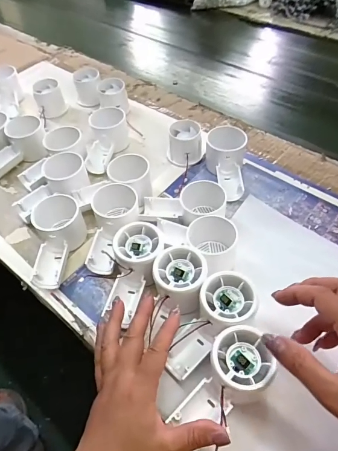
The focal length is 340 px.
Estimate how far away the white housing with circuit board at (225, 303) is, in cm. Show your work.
Edge pixels: (218, 272), (218, 333)
Real size ≈ 6.5 cm
Apparent size = 333 − 272 = 61 px
Distance = focal length × real size ÷ apparent size = 340 × 6.5 ÷ 61 = 36.2 cm
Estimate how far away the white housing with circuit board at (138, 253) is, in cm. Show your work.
Edge pixels: (147, 222), (147, 285)
Real size ≈ 7.5 cm
Apparent size = 285 − 222 = 63 px
Distance = focal length × real size ÷ apparent size = 340 × 7.5 ÷ 63 = 40.5 cm
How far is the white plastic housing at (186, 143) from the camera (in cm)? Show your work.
Edge pixels: (183, 119), (184, 167)
Real size ≈ 7.6 cm
Apparent size = √((184 − 183)² + (167 − 119)²) = 48 px
Distance = focal length × real size ÷ apparent size = 340 × 7.6 ÷ 48 = 53.8 cm
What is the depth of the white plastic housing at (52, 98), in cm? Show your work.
Edge pixels: (41, 79), (57, 118)
Real size ≈ 7.9 cm
Apparent size = √((57 − 41)² + (118 − 79)²) = 42 px
Distance = focal length × real size ÷ apparent size = 340 × 7.9 ÷ 42 = 64.0 cm
